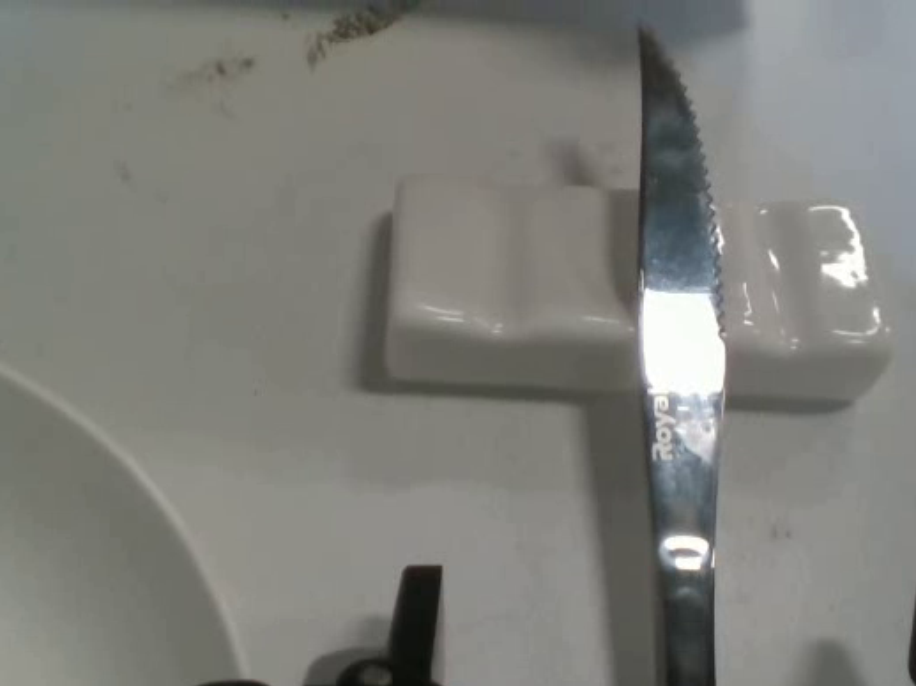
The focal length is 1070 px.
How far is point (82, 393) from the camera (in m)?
0.215
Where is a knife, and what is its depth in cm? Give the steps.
Location: (681, 354)
Endpoints: (646, 400), (724, 396)
Apparent size = √((724 − 646)² + (400 − 396)²) = 78 px
Physical size ≈ 1.6 cm
Depth = focal length × physical size ÷ apparent size = 1070 × 1.6 ÷ 78 = 21.9 cm
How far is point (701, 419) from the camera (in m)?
0.215
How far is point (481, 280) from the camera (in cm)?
21.5
